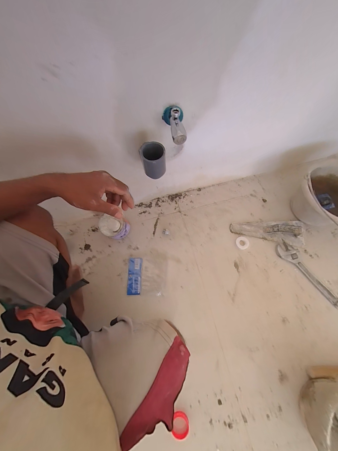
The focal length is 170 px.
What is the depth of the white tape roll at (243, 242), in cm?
68.3
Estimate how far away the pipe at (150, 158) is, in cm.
41.5
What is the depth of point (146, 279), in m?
0.656
